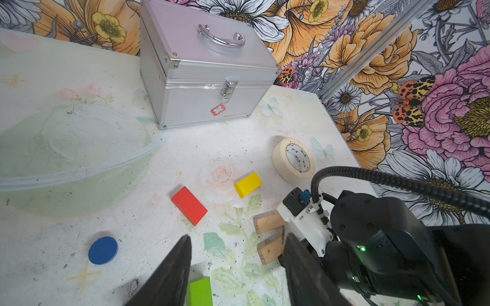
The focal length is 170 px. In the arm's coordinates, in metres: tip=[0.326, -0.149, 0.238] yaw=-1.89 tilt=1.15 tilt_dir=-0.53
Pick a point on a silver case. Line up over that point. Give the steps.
Silver case: at (207, 66)
Going straight down, the gripper lands at: (174, 270)
Error right in the image ≈ -0.024 m, ignoring height (the point only appears right of the landing spot because of the viewpoint)
Error up in the image ≈ 0.252 m
Image right, in the arm's axes = (cos(yaw), sin(yaw)) = (cos(-1.89), sin(-1.89)) = (-0.314, -0.949)
Image up, in the arm's axes = (-sin(yaw), cos(yaw)) = (0.949, -0.314)
Move = error right × image right + error up × image up = -0.024 × (-0.314, -0.949) + 0.252 × (0.949, -0.314) = (0.247, -0.056) m
Target = tip + move = (0.326, -0.149) + (0.247, -0.056) = (0.573, -0.205) m
Distance to move = √(0.247² + (-0.056)²) = 0.253 m
Lined up before moving (within 0.02 m)? 0.253 ≥ 0.02, so no
